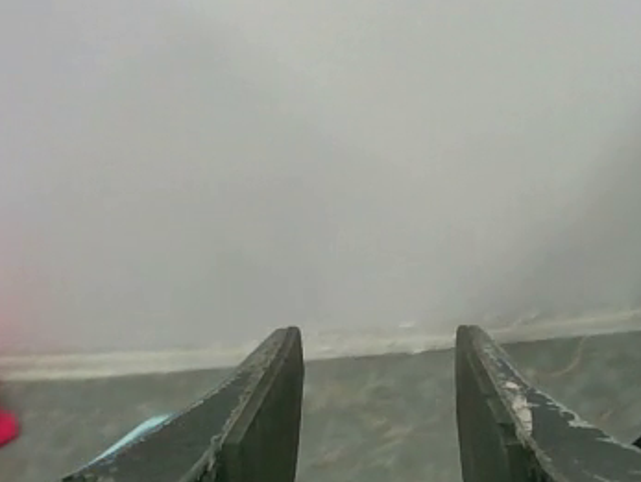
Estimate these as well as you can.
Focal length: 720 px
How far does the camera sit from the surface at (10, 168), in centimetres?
62 cm
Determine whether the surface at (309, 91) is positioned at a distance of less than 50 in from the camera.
yes
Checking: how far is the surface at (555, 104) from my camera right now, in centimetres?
56 cm
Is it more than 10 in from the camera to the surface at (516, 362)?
yes
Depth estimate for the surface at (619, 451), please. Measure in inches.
3 in
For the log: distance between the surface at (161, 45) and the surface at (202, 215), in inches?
6 in
